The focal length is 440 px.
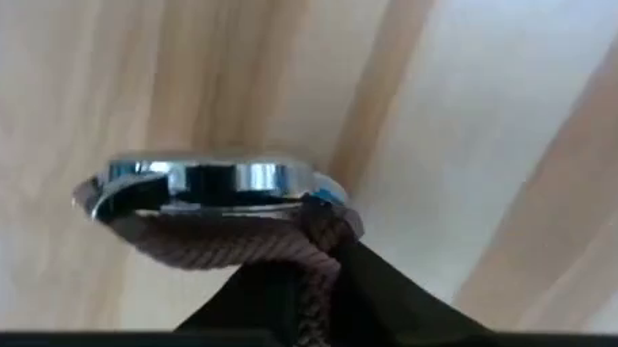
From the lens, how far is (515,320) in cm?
12.3

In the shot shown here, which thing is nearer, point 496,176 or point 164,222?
point 164,222

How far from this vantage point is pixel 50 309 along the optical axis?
4.89 inches

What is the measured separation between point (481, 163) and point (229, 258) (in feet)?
0.19

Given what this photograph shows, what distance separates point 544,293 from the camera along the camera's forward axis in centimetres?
11.8

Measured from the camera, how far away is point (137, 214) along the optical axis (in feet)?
0.26

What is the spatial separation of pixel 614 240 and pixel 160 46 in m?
0.11

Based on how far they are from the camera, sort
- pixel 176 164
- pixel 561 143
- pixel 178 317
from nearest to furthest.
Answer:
1. pixel 176 164
2. pixel 561 143
3. pixel 178 317

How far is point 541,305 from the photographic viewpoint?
0.394 feet

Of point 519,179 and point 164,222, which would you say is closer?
point 164,222

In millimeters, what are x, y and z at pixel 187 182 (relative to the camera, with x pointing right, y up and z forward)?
(-21, -2, 75)

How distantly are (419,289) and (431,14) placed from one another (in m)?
0.05

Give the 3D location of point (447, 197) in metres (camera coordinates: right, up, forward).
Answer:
(0.032, -0.005, 0.106)

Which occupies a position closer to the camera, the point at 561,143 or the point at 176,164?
the point at 176,164

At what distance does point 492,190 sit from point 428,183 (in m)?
0.01

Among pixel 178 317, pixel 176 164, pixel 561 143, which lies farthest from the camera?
pixel 178 317

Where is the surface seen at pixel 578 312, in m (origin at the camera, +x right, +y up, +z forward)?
(0.069, -0.036, 0.121)

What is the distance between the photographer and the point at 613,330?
4.86 inches

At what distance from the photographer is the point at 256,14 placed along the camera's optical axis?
0.09 meters

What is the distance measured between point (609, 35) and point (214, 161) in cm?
7.8

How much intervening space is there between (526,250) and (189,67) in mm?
90

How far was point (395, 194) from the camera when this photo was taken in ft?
0.34

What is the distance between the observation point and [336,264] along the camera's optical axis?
0.09 meters
